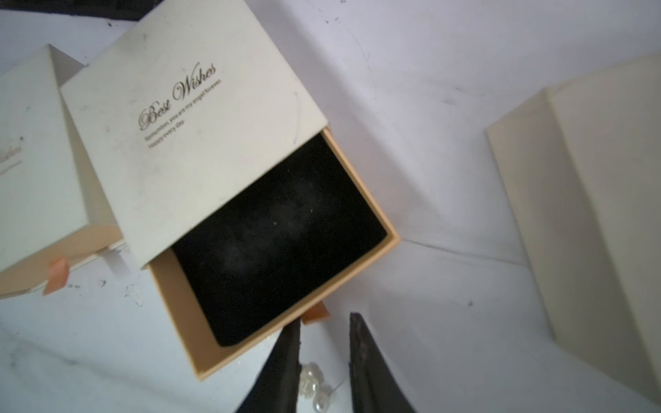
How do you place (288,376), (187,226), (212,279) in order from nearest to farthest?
(288,376) → (187,226) → (212,279)

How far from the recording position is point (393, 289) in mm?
109

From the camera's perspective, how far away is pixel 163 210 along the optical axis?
94 mm

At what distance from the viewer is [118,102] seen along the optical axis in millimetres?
104

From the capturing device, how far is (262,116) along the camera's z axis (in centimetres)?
9.3

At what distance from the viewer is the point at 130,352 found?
12.3 centimetres

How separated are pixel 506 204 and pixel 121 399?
0.214 metres

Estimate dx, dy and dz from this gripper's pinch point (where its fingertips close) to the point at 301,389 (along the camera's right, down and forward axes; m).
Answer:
(-0.011, 0.033, 0.014)

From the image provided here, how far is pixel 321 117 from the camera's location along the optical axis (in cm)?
8.9

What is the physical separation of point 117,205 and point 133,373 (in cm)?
8.8

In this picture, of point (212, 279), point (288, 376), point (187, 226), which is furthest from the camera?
point (212, 279)

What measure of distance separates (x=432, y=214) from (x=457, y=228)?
0.012 meters

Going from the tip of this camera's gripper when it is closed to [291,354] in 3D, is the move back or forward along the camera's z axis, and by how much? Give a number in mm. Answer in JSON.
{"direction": "back", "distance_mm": 22}

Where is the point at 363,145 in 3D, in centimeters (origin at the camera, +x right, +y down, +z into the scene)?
(2.0, -2.6, 11.9)

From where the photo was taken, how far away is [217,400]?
0.114m

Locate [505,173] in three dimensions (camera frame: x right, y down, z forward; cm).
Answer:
(8.3, -1.1, 10.5)

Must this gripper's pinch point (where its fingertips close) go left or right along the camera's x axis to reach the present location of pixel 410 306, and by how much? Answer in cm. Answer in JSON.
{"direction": "right", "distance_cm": 4.0}

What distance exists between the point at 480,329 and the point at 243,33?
160mm

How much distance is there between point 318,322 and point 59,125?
149 millimetres

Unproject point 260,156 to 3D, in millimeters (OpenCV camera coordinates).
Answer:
(-25, -16, 91)

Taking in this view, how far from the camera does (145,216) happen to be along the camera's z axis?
94mm

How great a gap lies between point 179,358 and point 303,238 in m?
0.088

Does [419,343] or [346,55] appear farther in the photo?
[346,55]

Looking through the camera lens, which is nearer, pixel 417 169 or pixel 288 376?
pixel 288 376

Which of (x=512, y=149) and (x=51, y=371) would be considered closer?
(x=512, y=149)

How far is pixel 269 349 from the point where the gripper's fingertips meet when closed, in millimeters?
38

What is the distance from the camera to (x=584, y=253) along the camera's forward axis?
0.078 metres
